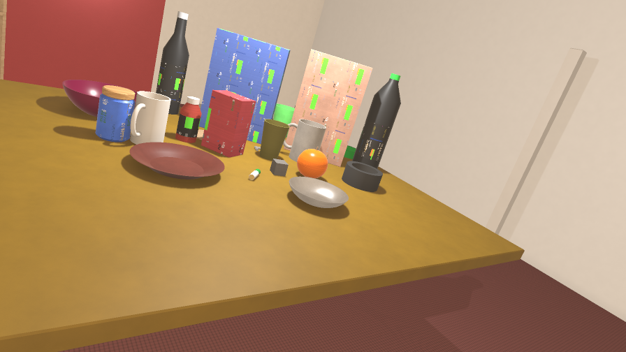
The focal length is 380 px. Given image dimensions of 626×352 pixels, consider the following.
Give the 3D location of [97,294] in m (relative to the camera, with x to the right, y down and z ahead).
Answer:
(-0.231, 0.127, 0.412)

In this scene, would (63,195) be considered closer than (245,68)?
Yes

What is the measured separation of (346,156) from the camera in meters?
1.33

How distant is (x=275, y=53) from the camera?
3.591 ft

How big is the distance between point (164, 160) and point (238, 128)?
0.691 ft

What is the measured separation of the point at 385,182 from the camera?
1.17 meters

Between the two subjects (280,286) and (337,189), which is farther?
(337,189)

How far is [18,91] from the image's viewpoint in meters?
0.98

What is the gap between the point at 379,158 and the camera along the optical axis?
4.067 ft

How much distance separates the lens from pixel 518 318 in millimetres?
2097

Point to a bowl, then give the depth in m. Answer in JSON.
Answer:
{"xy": [318, 192], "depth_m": 0.896}

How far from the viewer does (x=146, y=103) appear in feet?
2.75

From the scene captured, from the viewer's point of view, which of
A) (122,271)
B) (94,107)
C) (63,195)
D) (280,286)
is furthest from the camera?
(94,107)

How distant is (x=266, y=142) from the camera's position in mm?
1029

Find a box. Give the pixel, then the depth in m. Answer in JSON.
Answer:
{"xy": [330, 100], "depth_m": 1.143}

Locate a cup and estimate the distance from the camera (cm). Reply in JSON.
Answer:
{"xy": [272, 138], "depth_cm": 102.1}

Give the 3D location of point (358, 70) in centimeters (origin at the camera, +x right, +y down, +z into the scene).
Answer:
(13.0, -30.3, 110.9)

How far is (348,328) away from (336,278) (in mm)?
1139

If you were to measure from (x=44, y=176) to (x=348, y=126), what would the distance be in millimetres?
777

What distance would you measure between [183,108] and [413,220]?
0.63 metres
